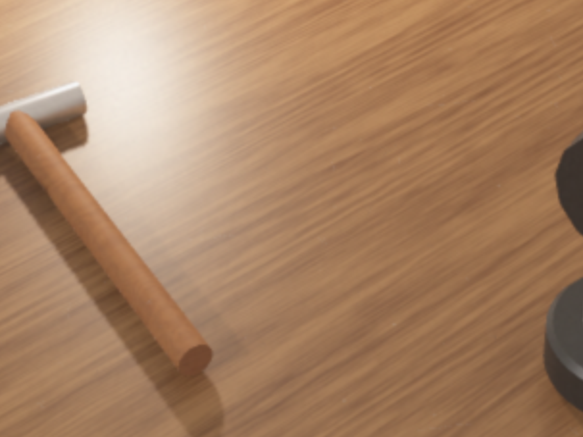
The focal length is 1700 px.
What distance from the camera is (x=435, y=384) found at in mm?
1081

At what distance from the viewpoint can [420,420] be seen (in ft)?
3.470

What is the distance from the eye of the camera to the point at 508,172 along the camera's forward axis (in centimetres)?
123.8

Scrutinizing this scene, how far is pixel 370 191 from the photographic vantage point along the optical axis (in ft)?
4.019
